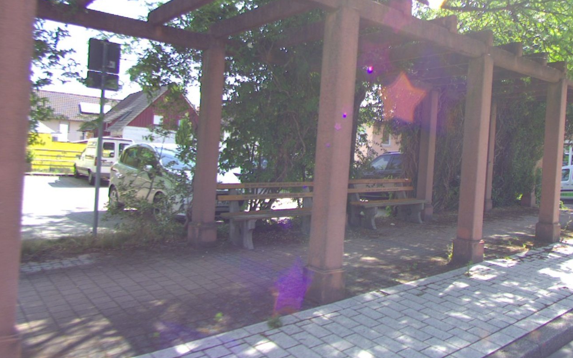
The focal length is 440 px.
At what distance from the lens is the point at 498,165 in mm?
11118

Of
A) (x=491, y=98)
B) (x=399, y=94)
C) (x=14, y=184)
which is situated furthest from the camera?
(x=14, y=184)

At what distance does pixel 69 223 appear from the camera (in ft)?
19.8

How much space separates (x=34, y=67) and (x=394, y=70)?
18.3ft

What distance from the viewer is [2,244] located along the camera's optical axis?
5823 mm

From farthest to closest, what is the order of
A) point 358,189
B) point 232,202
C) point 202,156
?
point 232,202, point 358,189, point 202,156

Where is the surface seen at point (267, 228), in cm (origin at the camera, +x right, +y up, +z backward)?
(-31, -79, -751)

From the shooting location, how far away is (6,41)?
15.6ft

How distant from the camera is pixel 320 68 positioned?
5945 mm

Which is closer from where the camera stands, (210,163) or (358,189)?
(210,163)

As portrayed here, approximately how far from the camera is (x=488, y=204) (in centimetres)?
1159

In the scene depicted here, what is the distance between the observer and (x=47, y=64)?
5.77m

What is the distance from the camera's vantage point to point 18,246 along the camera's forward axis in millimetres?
5755

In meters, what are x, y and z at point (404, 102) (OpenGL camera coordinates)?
(2.47, 1.54, -9.05)

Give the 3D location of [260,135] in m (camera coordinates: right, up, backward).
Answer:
(-0.38, 0.64, -6.79)

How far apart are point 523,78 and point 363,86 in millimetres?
3294

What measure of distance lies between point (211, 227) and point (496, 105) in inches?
333

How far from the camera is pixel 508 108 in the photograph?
10937 mm

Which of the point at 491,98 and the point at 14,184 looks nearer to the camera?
the point at 491,98

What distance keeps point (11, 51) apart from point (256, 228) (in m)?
4.12

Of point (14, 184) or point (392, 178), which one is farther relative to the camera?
point (14, 184)

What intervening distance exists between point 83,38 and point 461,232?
6.55m

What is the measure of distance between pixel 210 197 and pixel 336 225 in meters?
2.63
